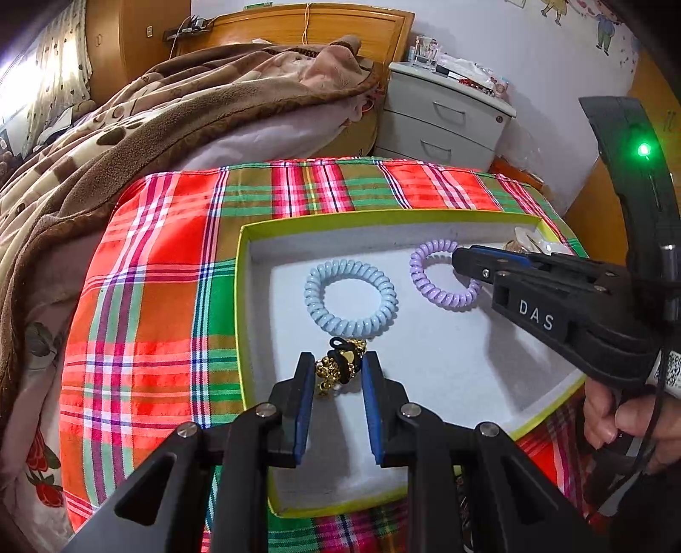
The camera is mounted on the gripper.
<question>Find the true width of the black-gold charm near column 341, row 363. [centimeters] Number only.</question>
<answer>1.7</answer>
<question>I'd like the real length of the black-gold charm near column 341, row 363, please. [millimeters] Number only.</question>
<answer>33</answer>
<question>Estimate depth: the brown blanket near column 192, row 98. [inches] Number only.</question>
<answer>11.8</answer>
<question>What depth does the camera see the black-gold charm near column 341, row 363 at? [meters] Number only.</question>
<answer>0.121</answer>
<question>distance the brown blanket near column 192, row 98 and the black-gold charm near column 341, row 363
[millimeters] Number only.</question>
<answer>471</answer>
